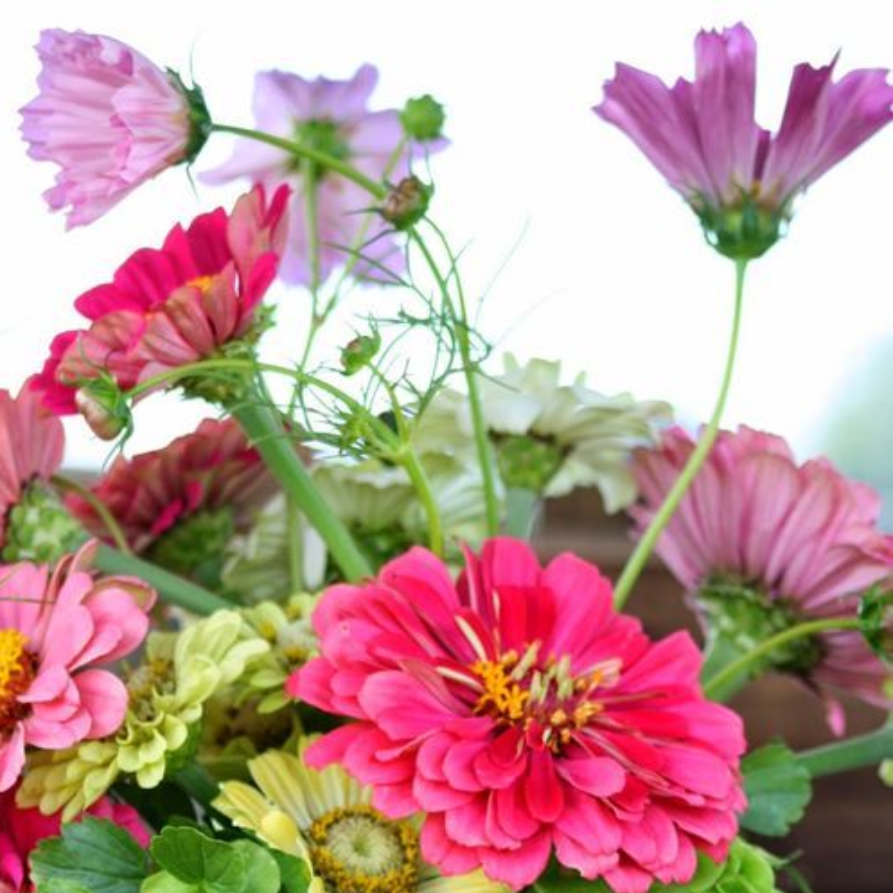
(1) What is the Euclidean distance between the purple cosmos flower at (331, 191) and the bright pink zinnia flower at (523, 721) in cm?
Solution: 20.1
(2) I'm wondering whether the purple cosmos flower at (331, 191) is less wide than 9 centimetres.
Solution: Yes
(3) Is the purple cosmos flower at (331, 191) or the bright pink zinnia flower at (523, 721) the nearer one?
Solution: bright pink zinnia flower
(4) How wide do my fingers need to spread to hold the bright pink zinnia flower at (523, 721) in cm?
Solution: 9.9
